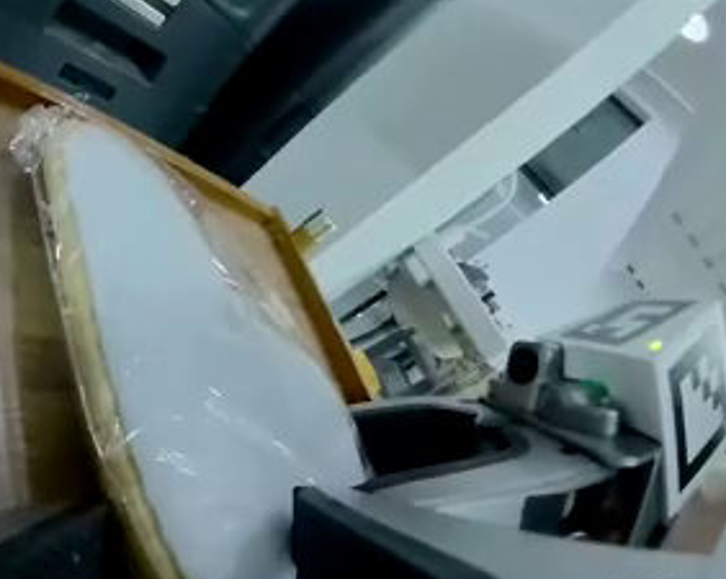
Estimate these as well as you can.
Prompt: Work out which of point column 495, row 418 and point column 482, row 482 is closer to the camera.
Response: point column 482, row 482

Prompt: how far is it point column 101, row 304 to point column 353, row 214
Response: about 23.3 inches

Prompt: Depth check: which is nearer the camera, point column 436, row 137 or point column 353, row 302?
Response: point column 436, row 137

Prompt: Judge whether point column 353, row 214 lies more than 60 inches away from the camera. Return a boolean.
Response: false

